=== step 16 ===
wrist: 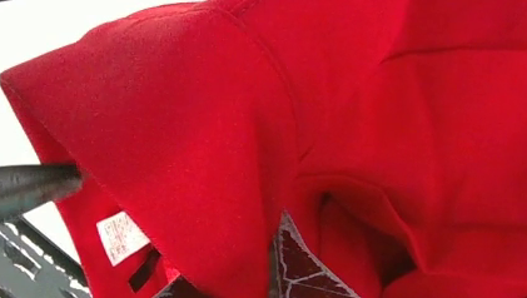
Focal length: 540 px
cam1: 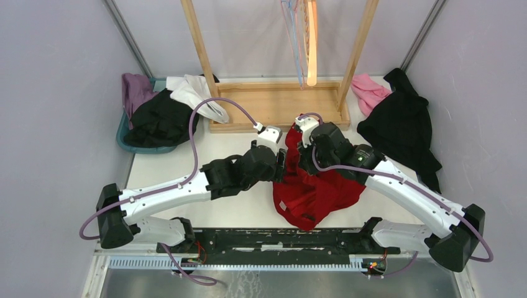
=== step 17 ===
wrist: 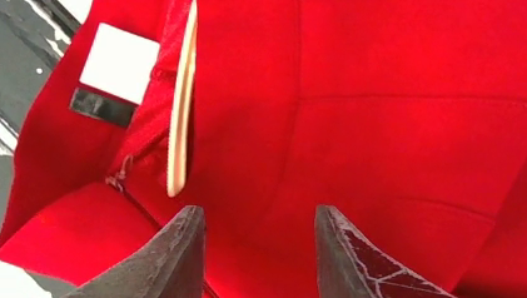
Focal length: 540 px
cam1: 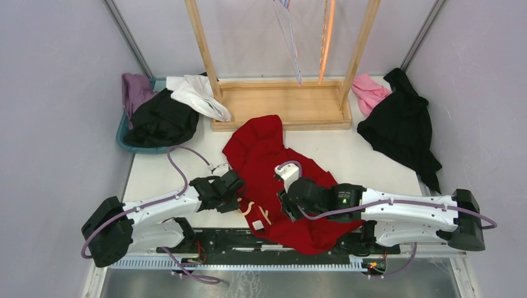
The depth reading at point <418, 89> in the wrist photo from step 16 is 0.258 metres.
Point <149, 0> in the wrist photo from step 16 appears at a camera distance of 0.333 metres.
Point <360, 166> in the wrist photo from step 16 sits 0.254 metres from the camera.
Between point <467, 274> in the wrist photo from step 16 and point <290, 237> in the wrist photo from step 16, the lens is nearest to point <290, 237> in the wrist photo from step 16.
